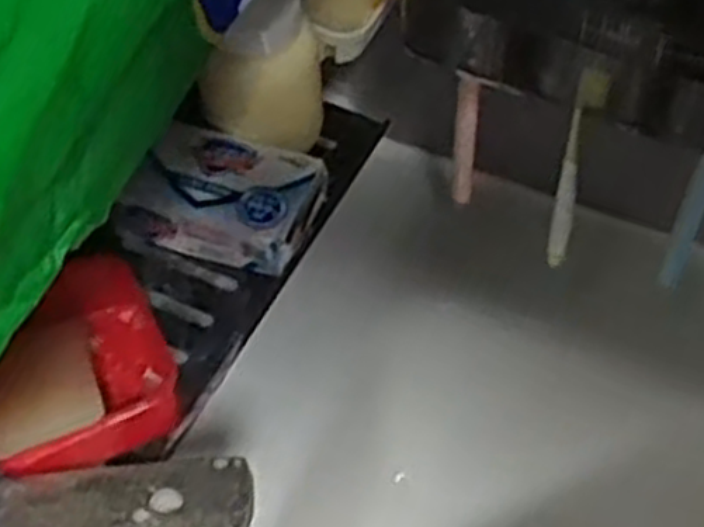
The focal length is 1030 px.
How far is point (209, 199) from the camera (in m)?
0.511
